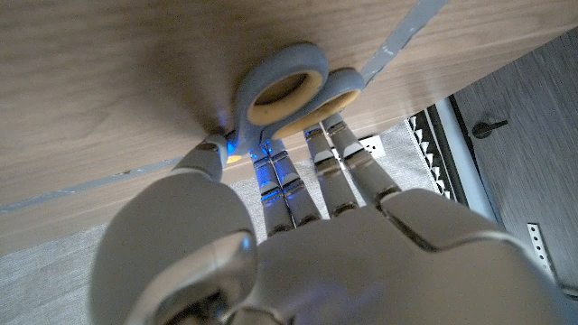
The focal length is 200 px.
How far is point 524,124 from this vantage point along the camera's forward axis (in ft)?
3.104

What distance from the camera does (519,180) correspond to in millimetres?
999

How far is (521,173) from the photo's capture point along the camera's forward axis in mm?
990

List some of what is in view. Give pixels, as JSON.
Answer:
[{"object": "blade", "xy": [405, 39]}]
